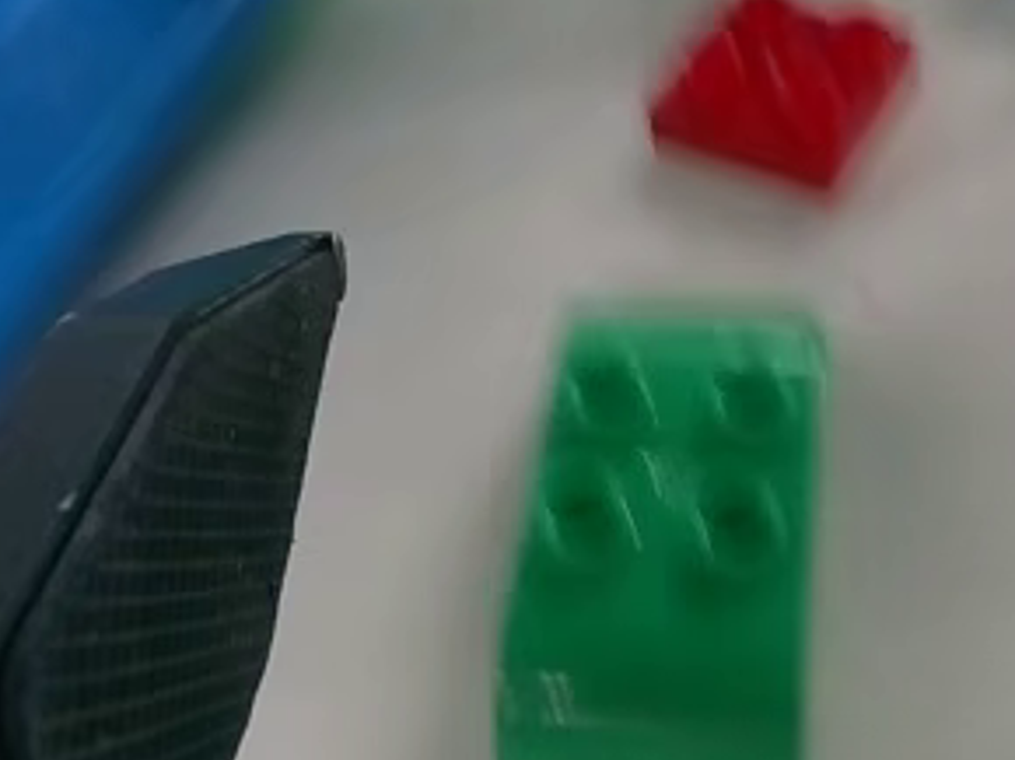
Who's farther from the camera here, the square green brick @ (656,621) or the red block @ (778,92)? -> the red block
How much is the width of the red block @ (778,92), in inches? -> 1.3 in
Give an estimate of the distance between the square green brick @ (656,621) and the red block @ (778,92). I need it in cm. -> 8.6 cm
